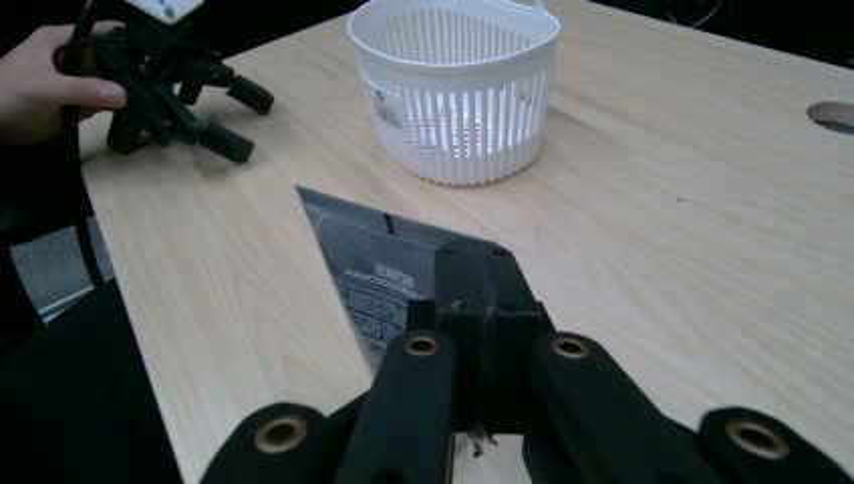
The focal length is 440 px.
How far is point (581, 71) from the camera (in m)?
0.439
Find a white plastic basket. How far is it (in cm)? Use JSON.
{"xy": [425, 91], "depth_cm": 27.9}
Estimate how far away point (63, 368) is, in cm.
32.5
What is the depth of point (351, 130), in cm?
40.8
